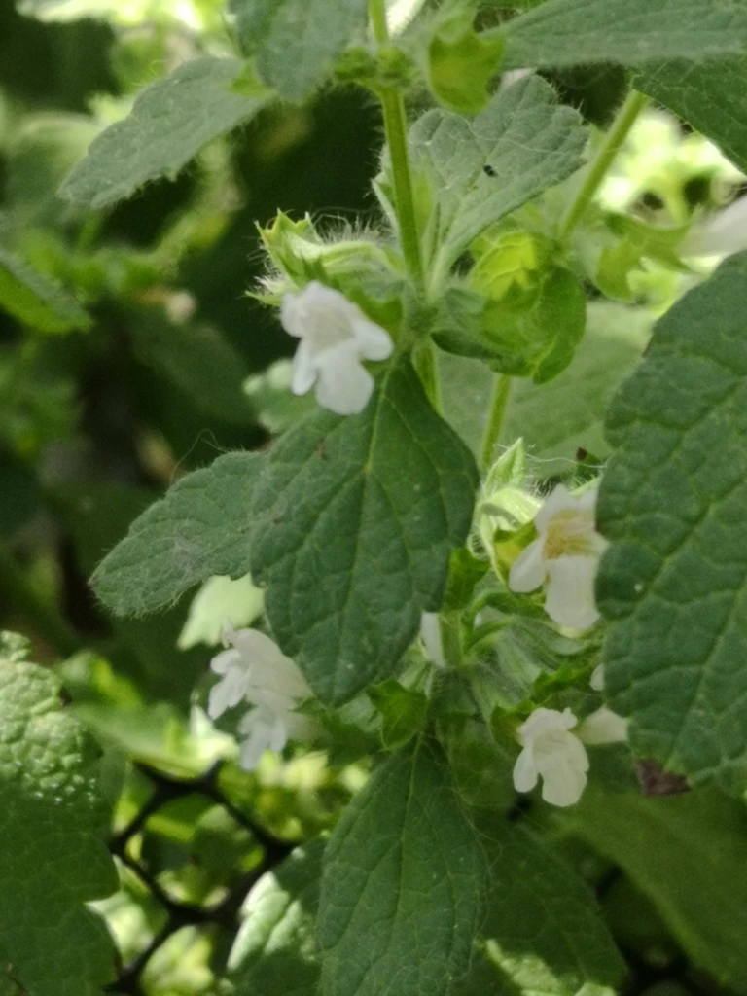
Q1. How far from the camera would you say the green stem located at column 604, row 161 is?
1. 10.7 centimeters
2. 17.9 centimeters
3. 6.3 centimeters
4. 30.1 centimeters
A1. 2.

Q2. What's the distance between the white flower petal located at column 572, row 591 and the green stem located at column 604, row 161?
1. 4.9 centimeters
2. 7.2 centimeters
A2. 1.

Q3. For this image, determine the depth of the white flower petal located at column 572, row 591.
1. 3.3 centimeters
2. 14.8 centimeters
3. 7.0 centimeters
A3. 2.

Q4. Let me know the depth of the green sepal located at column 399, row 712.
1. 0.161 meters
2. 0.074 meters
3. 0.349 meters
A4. 1.

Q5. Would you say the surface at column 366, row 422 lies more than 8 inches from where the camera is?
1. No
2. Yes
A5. 1.

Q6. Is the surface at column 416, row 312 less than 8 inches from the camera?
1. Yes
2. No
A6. 1.

